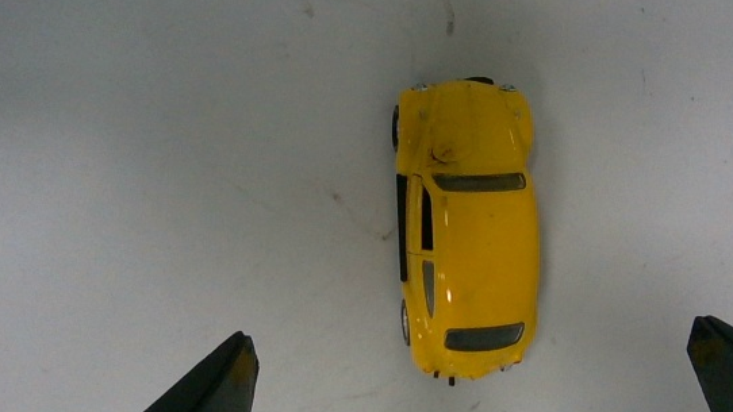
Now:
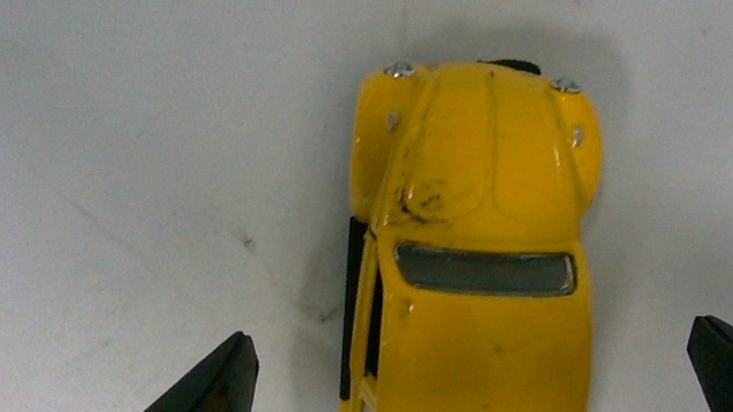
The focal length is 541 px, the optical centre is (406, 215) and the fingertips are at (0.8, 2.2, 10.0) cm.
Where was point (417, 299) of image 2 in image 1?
[449, 196]
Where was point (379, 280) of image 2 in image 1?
[426, 194]
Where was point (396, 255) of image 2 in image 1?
[434, 180]
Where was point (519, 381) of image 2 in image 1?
[504, 232]
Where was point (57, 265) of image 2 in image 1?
[227, 221]
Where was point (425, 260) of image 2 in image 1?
[448, 181]
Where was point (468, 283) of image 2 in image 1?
[473, 189]
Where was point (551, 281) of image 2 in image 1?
[513, 185]
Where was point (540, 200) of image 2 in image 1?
[502, 148]
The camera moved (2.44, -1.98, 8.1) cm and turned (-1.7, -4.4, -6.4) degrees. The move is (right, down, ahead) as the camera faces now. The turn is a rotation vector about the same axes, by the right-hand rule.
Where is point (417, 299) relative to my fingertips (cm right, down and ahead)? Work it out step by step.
In image 1: (449, 196)
Lens distortion: small
With the camera's turn undone = (449, 196) rotated by (1.7, 4.4, 6.4) degrees = (494, 187)
Parallax in y = 187 − 299 = -112 px
Pixels from centre = 187 − 215 = -28 px
Depth = (focal length × move down − pixels from centre × move ahead) ÷ parallax = (541 × (-1.98) − (-28) × 8.1) ÷ (-112) = (-1071.18 − (-226.8)) ÷ (-112) = -844.38 ÷ (-112) = 7.5 cm
Right of the camera = (x − centre x) × depth ÷ focal length = (417 − 406) × 7.5 ÷ 541 = 0.2 cm
Down from the camera = (y − centre y) × depth ÷ focal length = (299 − 215) × 7.5 ÷ 541 = 1.2 cm
Offset = (right, down, depth) − fingertips = (0.2, 1.2, 7.5) − (0.8, 2.2, 10.0) = (-0.6, -1.0, -2.5) cm
If I closed now, would that point be between the fingertips? no
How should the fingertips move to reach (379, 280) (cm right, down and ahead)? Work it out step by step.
In image 1: (426, 194)
Lens distortion: small
With the camera's turn undone = (426, 194) rotated by (1.7, 4.4, 6.4) degrees = (471, 182)
Parallax in y = 182 − 280 = -98 px
Pixels from centre = 182 − 215 = -33 px
Depth = (focal length × move down − pixels from centre × move ahead) ÷ parallax = (541 × (-1.98) − (-33) × 8.1) ÷ (-98) = (-1071.18 − (-267.3)) ÷ (-98) = -803.88 ÷ (-98) = 8.2 cm
Right of the camera = (x − centre x) × depth ÷ focal length = (379 − 406) × 8.2 ÷ 541 = -0.4 cm
Down from the camera = (y − centre y) × depth ÷ focal length = (280 − 215) × 8.2 ÷ 541 = 1.0 cm
Offset = (right, down, depth) − fingertips = (-0.4, 1.0, 8.2) − (0.8, 2.2, 10.0) = (-1.2, -1.2, -1.8) cm
If I closed now, would that point be between the fingertips? no
